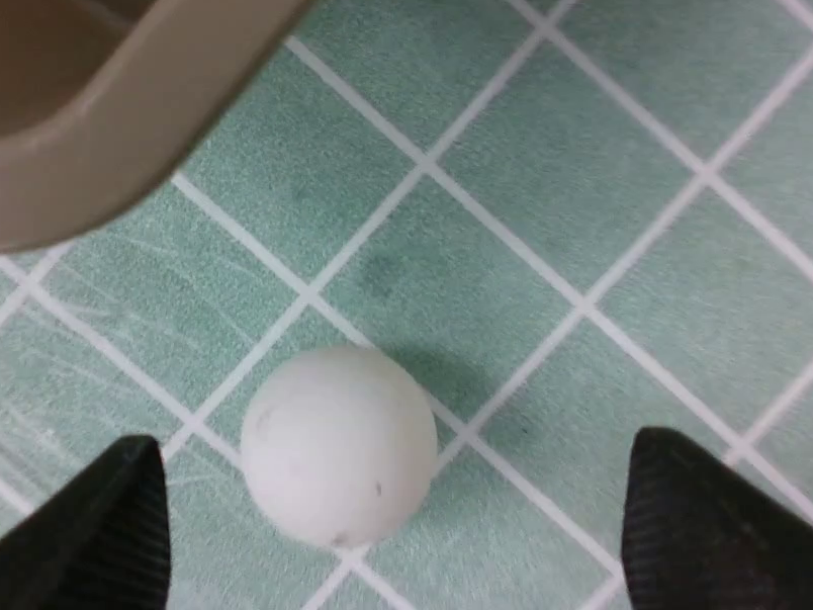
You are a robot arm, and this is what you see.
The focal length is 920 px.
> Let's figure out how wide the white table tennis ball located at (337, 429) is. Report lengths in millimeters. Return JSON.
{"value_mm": 38}
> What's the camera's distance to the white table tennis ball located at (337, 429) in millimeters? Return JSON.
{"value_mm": 172}
